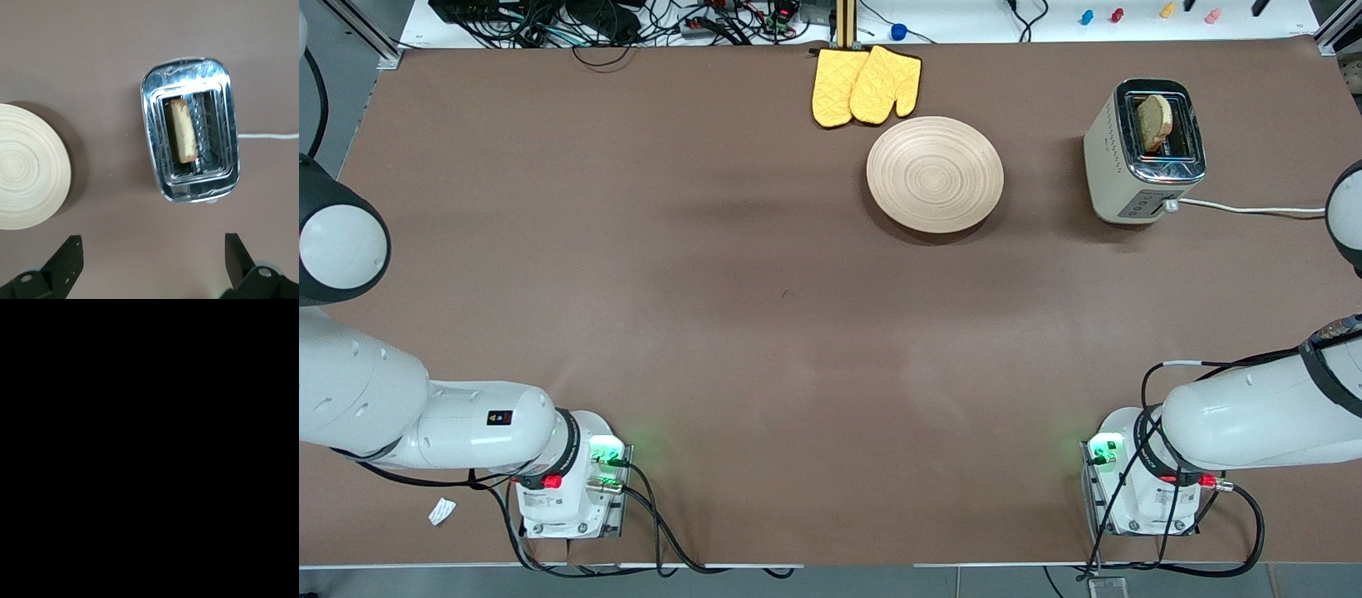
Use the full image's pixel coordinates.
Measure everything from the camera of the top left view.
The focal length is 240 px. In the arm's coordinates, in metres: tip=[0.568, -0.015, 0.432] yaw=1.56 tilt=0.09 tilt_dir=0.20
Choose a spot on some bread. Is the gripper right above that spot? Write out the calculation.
Bread: pixel (182, 129)
Spot straight below the gripper: (160, 155)
Error right in the picture ≈ 0.036 m
Error up in the picture ≈ 0.048 m
Picture right, in the arm's axes = (cos(yaw), sin(yaw)) = (cos(1.56), sin(1.56)) = (0.011, 1.000)
Picture up, in the arm's axes = (-sin(yaw), cos(yaw)) = (-1.000, 0.011)
Move = error right × picture right + error up × picture up = 0.036 × (0.011, 1.000) + 0.048 × (-1.000, 0.011) = (-0.048, 0.037) m
New position = tip + move = (0.568, -0.015) + (-0.048, 0.037) = (0.520, 0.022) m
Distance to move = √((-0.048)² + 0.037²) = 0.061 m
Lined up (within 0.02 m)? 0.061 ≥ 0.02, so no
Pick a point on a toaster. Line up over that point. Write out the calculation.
Toaster: pixel (219, 105)
Spot straight below the gripper: (160, 155)
Error right in the picture ≈ 0.101 m
Error up in the picture ≈ 0.084 m
Picture right, in the arm's axes = (cos(yaw), sin(yaw)) = (cos(1.56), sin(1.56)) = (0.011, 1.000)
Picture up, in the arm's axes = (-sin(yaw), cos(yaw)) = (-1.000, 0.011)
Move = error right × picture right + error up × picture up = 0.101 × (0.011, 1.000) + 0.084 × (-1.000, 0.011) = (-0.083, 0.102) m
New position = tip + move = (0.568, -0.015) + (-0.083, 0.102) = (0.485, 0.087) m
Distance to move = √((-0.083)² + 0.102²) = 0.132 m
Lined up to begin with (within 0.02 m)? 0.132 ≥ 0.02, so no
